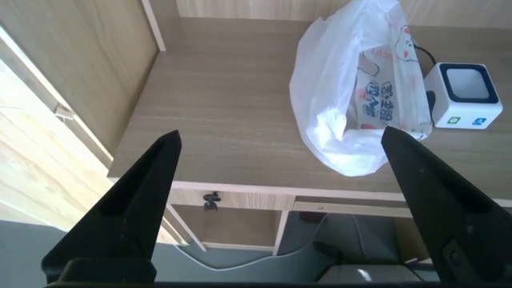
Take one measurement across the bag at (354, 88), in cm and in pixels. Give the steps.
Actual size ≈ 23.4 cm
Opposite edges: (292, 107), (419, 69)
Size in the image = √((419 − 292)² + (107 − 69)²) = 133 px
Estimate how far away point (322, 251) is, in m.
1.05
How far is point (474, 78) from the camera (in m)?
0.48
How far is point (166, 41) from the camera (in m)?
0.61
